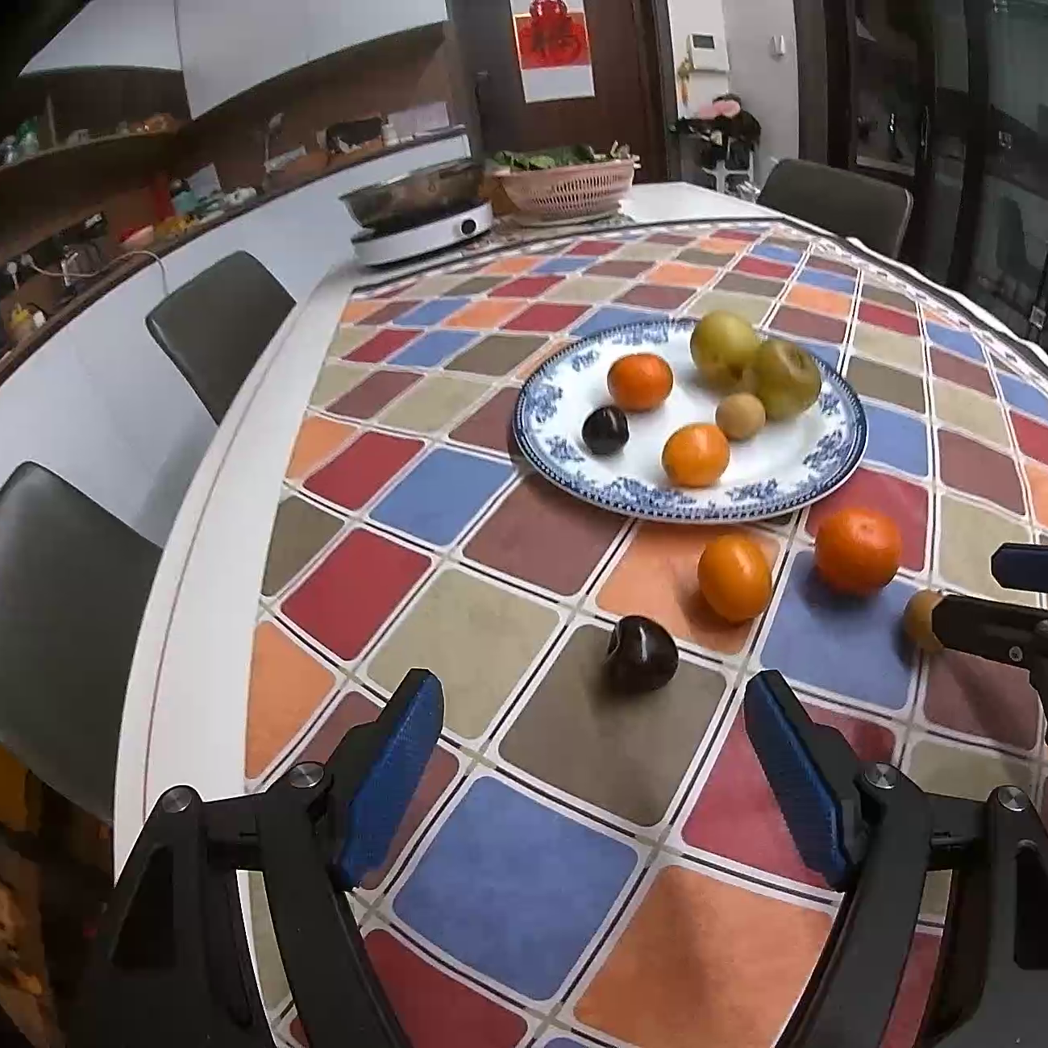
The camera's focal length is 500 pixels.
For a two-finger grasp, how wide is the dark plum?
Answer:
roughly 27 millimetres
If you stretched a string from the checked tablecloth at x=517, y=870 straight to the dark plum at x=640, y=654, how long would it be?
Answer:
roughly 89 millimetres
